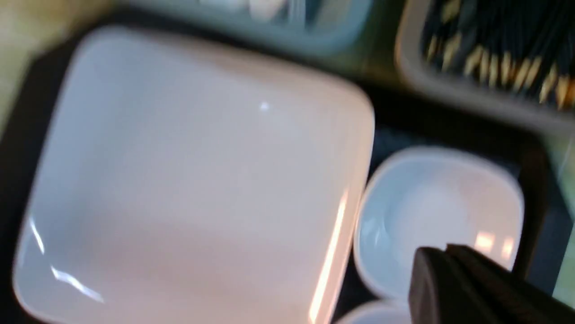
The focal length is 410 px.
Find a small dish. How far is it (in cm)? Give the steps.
Location: (431, 202)
Edge pixels: (359, 215), (520, 237)
Size in the image = √((520 - 359)² + (237 - 215)²) = 162 px
Physical size ≈ 11.9 cm
Distance = focal length × physical size / size in the image = 410 × 11.9 / 162 = 30.1 cm
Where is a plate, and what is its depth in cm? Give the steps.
Location: (193, 180)
Edge pixels: (39, 162), (351, 234)
Size in the image = √((351 - 39)² + (234 - 162)²) = 320 px
Physical size ≈ 24.2 cm
Distance = focal length × physical size / size in the image = 410 × 24.2 / 320 = 31.0 cm
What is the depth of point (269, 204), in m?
0.320
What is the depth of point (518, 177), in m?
0.332
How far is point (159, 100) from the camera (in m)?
0.314
